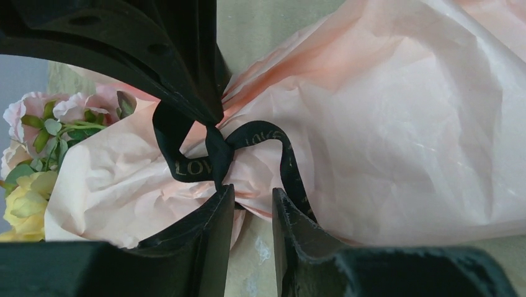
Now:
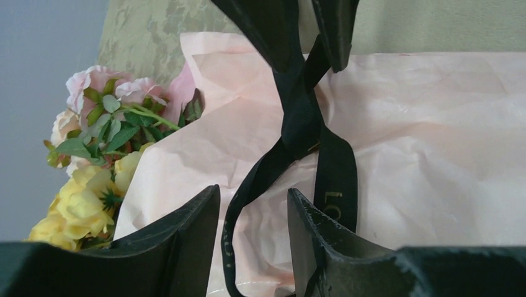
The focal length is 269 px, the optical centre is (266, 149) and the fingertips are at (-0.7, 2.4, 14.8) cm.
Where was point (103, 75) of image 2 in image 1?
[39, 100]
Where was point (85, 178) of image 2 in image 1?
[31, 182]
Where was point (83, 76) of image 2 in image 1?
[18, 105]
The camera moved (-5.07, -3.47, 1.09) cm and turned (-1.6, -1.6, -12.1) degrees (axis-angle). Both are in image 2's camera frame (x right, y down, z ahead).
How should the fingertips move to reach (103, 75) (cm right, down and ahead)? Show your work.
Match in image 1: (39, 100)
Lens distortion: small
Without the rotation = (39, 100) rotated by (1.6, 1.6, 12.1) degrees = (66, 48)
Shift in x = 66 - 103 = -37 px
Pixels from centre = 66 - 266 = -200 px
Depth = (focal length * move right - pixels from centre * move ahead) / shift = (269 * (-5.07) - (-200) * 1.09) / (-37) = (-1363.83 - (-218)) / (-37) = -1145.83 / (-37) = 31.0 cm
Right of the camera ~ -19.0 cm
Down from the camera ~ -8.8 cm
Offset = (right, down, depth) - fingertips = (-19.0, -8.8, 31.0) - (-0.7, 2.4, 14.8) = (-18.3, -11.2, 16.2) cm
Would the fingertips close on that exact spot? no
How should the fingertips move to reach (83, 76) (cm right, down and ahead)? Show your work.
Match in image 1: (18, 105)
Lens distortion: small
Without the rotation = (18, 105) rotated by (1.6, 1.6, 12.1) degrees = (45, 49)
Shift in x = 45 - 83 = -38 px
Pixels from centre = 45 - 266 = -221 px
Depth = (focal length * move right - pixels from centre * move ahead) / shift = (269 * (-5.07) - (-221) * 1.09) / (-38) = (-1363.83 - (-240.89)) / (-38) = -1122.94 / (-38) = 29.6 cm
Right of the camera ~ -20.5 cm
Down from the camera ~ -8.2 cm
Offset = (right, down, depth) - fingertips = (-20.5, -8.2, 29.6) - (-0.7, 2.4, 14.8) = (-19.8, -10.6, 14.8) cm
Would the fingertips close on that exact spot? no
